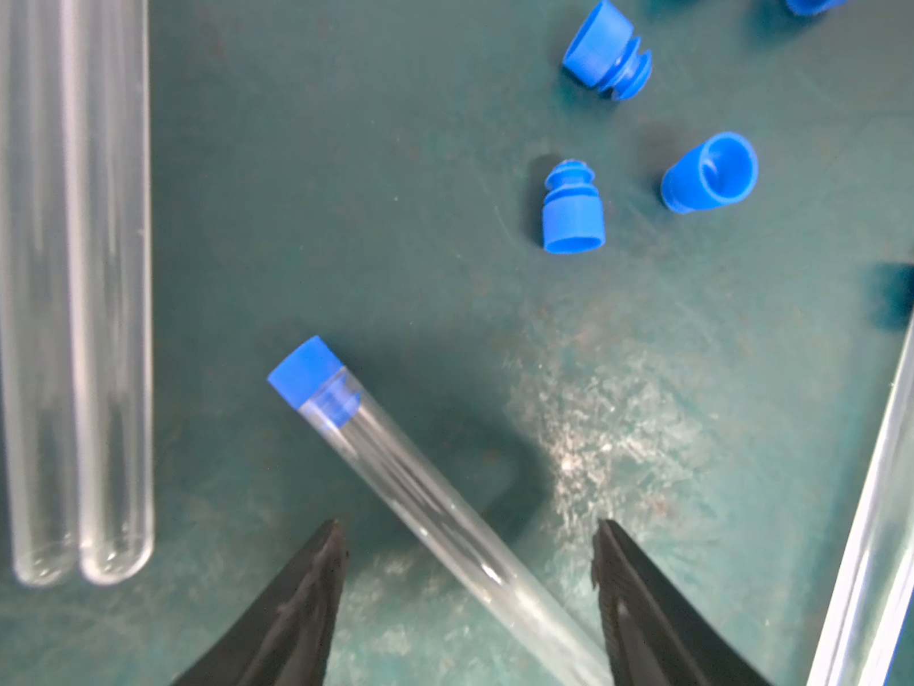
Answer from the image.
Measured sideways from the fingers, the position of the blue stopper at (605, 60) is 3 centimetres to the right.
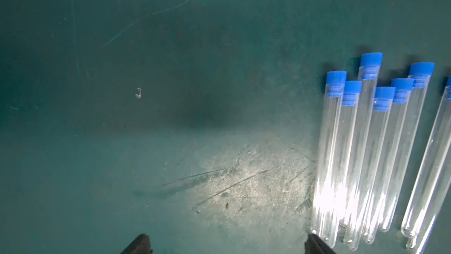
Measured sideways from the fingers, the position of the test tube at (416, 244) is 21 centimetres to the right.
